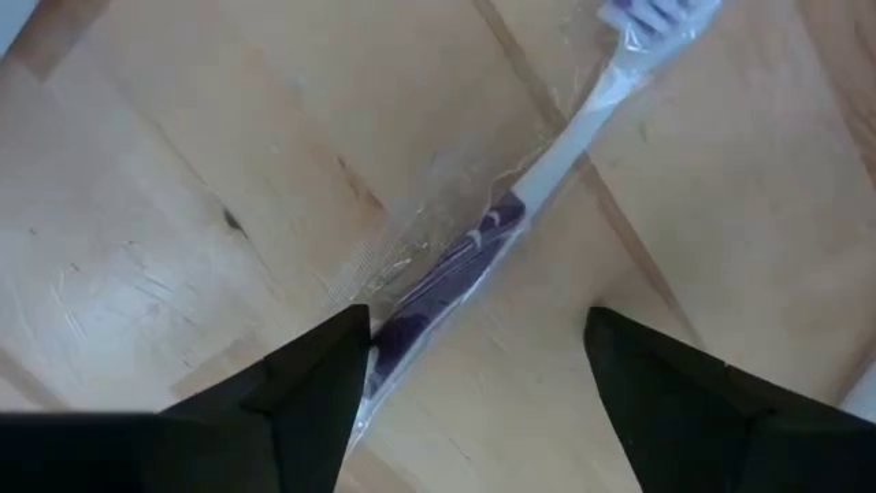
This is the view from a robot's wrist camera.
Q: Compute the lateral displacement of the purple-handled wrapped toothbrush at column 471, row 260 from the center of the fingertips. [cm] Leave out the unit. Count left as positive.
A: 0.4
